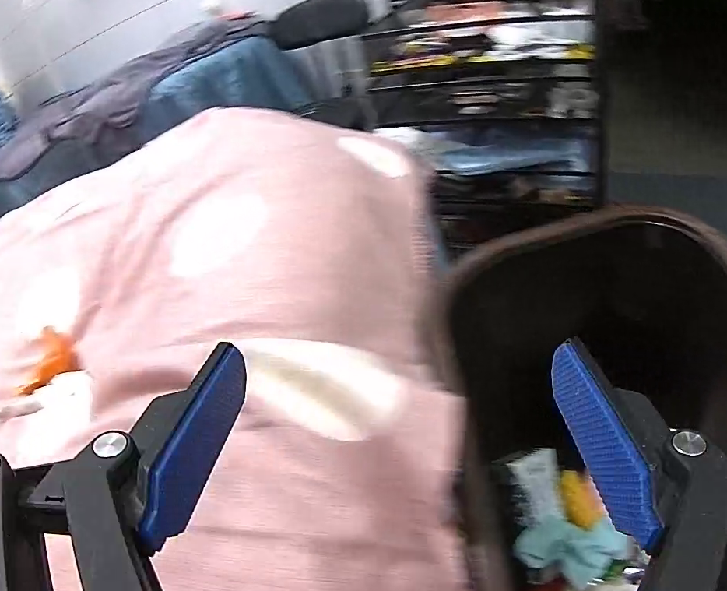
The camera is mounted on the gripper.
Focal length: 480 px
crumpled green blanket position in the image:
no crumpled green blanket visible
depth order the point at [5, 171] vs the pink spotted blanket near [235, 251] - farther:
the point at [5, 171]
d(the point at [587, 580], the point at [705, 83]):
232.9 cm
